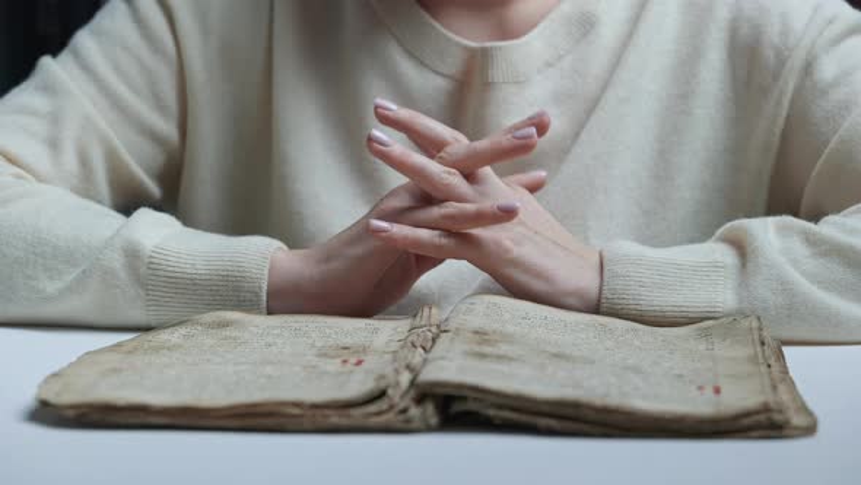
### length the open book please
[A] 0.55 m
[B] 0.90 m
[C] 0.21 m
[D] 0.34 m
D

